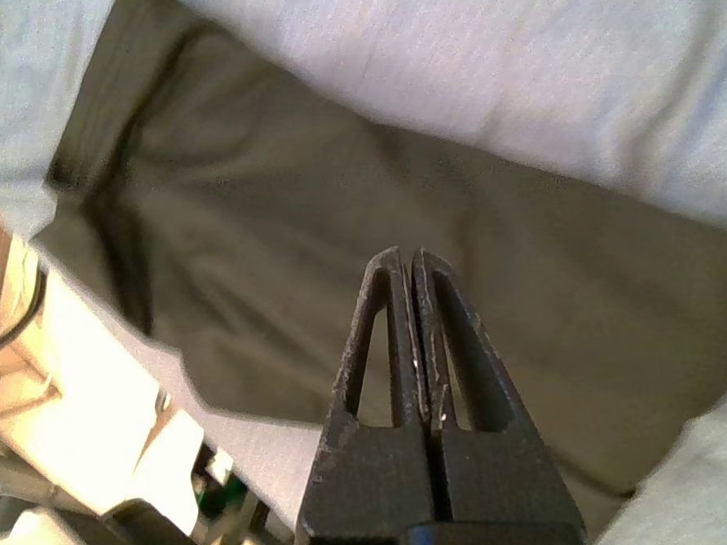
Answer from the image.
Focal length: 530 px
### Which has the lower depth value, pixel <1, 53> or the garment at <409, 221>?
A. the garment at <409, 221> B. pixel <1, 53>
A. the garment at <409, 221>

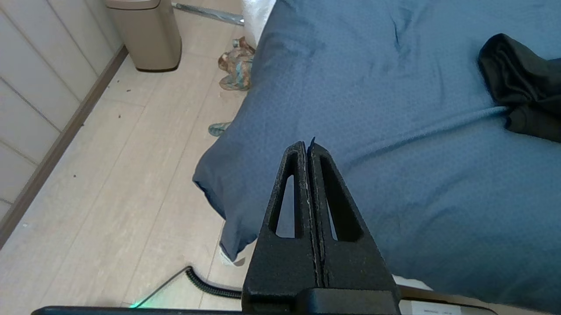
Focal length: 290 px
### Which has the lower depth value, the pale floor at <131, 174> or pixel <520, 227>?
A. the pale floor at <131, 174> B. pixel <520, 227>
B. pixel <520, 227>

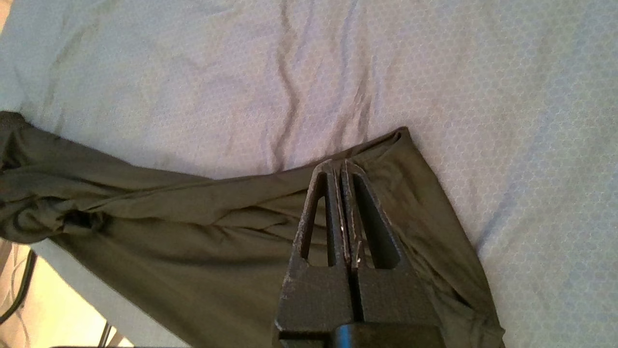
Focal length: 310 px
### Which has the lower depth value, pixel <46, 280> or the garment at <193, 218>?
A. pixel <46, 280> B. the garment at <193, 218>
B. the garment at <193, 218>

